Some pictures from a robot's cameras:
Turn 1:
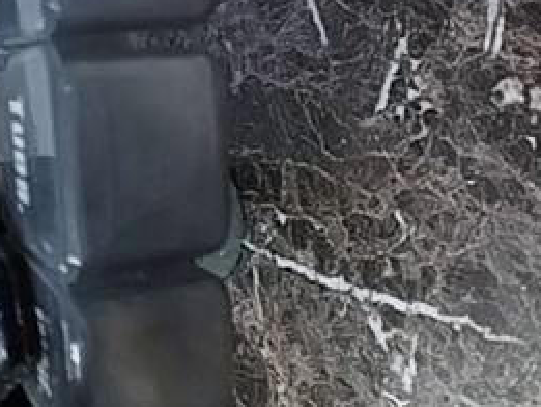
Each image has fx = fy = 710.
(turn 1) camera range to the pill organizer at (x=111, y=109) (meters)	0.078
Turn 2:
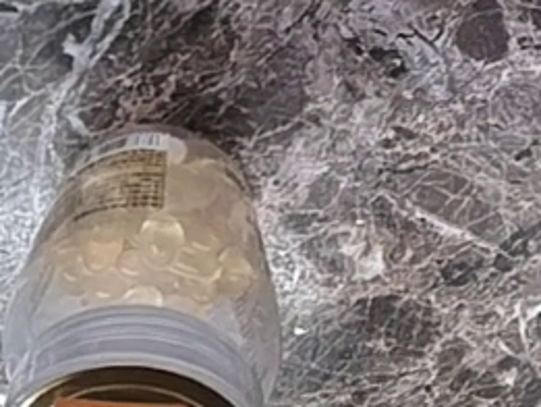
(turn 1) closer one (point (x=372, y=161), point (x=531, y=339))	point (x=531, y=339)
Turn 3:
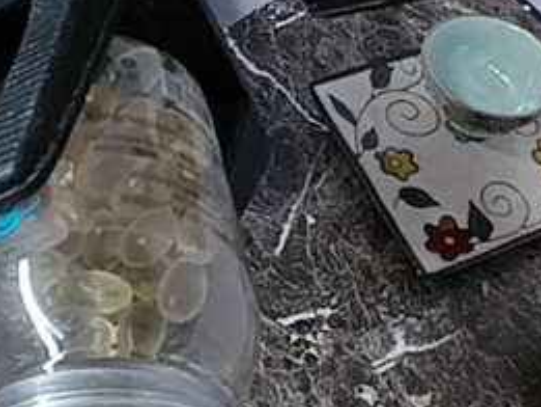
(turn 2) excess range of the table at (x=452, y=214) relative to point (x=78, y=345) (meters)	0.101
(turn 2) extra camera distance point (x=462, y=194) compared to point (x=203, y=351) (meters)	0.096
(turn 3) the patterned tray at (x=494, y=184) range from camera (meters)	0.556
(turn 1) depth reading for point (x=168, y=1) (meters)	0.079
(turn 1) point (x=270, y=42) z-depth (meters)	0.414
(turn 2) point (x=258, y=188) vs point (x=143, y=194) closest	point (x=143, y=194)
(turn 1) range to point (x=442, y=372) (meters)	0.310
